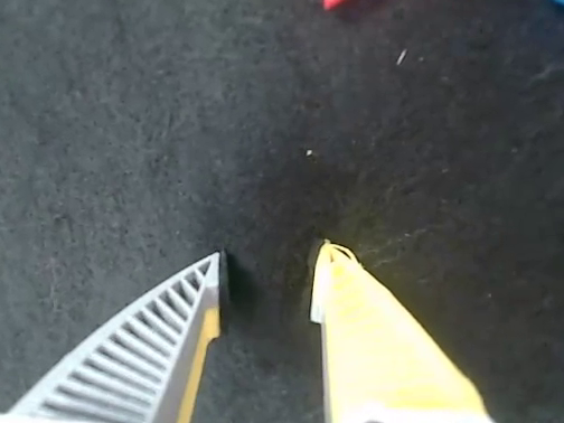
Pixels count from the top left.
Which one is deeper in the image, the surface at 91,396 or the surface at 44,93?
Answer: The surface at 44,93
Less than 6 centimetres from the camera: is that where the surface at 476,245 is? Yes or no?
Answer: No
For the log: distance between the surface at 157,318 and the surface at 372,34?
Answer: Approximately 8.6 centimetres
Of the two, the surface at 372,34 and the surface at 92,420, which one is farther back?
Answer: The surface at 372,34
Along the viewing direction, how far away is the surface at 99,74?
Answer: Approximately 14.3 centimetres
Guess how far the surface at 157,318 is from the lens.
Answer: Approximately 10.1 centimetres
